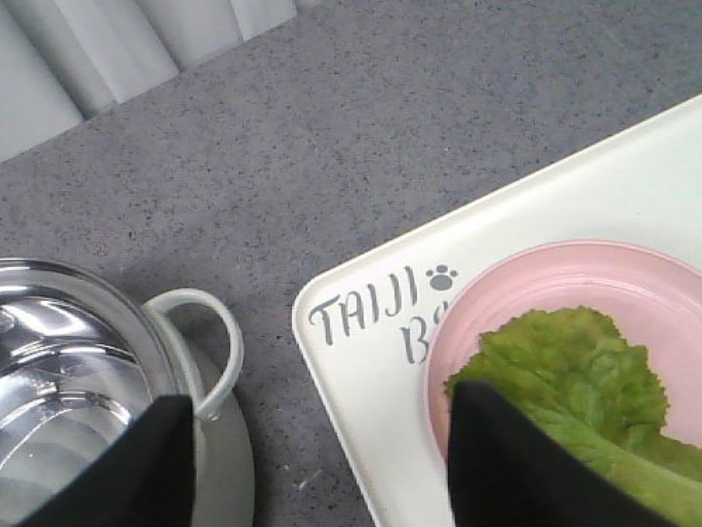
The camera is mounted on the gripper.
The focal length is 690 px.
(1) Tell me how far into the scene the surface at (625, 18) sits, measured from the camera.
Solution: Roughly 55.9 cm
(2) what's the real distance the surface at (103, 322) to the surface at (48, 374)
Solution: Roughly 10.4 cm
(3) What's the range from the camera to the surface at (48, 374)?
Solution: Roughly 44.7 cm
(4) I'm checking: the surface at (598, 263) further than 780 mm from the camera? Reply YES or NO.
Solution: NO
